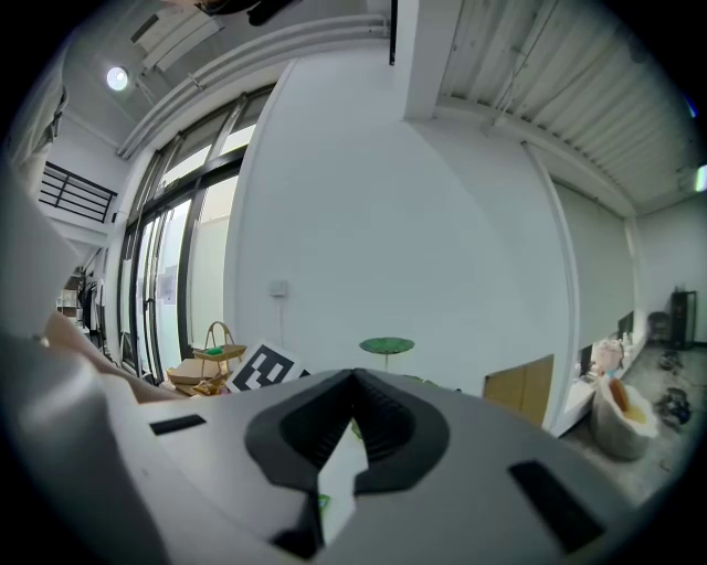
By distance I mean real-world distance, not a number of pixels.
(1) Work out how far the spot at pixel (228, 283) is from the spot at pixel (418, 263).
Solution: I get 104.6 cm.
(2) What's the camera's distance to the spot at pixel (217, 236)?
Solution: The depth is 127.0 cm.
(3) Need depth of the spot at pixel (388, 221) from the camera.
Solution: About 80.7 cm from the camera.
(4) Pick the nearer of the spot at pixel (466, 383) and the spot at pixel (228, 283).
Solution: The spot at pixel (466, 383) is in front.
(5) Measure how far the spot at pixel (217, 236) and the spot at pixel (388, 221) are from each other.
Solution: Around 154.2 cm, point to point.
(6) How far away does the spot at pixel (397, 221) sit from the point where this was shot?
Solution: 80.4 cm from the camera.
